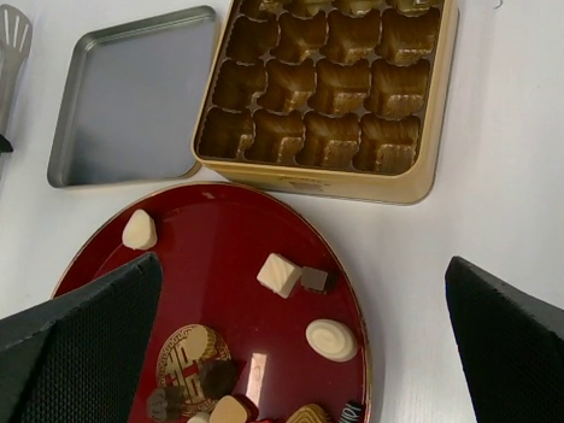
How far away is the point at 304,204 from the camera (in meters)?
0.38

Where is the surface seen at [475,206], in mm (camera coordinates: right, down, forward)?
(138, -3, 329)

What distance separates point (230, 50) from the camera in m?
0.40

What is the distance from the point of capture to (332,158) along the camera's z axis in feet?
1.22

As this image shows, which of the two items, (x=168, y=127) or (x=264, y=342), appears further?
(x=168, y=127)

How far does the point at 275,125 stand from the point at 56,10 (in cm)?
39.8

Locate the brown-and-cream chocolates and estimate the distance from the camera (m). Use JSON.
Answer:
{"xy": [329, 341], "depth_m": 0.329}

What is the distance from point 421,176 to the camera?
0.31 metres

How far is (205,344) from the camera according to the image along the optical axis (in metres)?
0.36

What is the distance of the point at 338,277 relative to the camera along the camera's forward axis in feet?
1.12

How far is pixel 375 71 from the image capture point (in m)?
0.34

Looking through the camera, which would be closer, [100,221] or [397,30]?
[397,30]

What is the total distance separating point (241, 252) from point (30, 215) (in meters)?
0.26

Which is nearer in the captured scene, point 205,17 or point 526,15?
point 526,15

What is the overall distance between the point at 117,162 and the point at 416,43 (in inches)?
12.04

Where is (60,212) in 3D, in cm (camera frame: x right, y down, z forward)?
(-22.5, 0.1, 49.3)

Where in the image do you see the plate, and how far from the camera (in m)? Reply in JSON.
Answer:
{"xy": [205, 250], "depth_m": 0.407}

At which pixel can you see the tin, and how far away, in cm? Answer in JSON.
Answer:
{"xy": [319, 181], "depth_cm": 33.8}

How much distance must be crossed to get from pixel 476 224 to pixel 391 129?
9.2 centimetres

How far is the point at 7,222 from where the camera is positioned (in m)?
0.52
